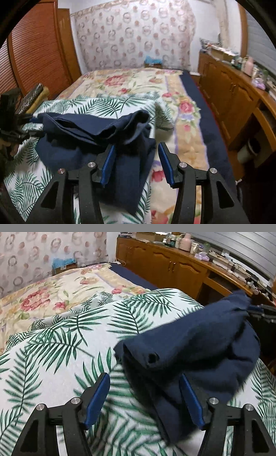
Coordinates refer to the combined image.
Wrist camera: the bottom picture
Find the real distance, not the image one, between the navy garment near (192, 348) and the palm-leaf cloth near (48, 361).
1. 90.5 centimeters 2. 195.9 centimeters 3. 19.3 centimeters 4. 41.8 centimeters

3

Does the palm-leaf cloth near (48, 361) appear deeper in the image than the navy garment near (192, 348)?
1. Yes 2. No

1

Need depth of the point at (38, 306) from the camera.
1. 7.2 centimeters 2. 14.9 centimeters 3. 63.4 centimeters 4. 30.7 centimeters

3

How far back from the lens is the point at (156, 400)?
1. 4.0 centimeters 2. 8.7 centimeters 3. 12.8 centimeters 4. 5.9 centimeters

3

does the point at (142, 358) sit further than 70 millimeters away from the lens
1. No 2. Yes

2

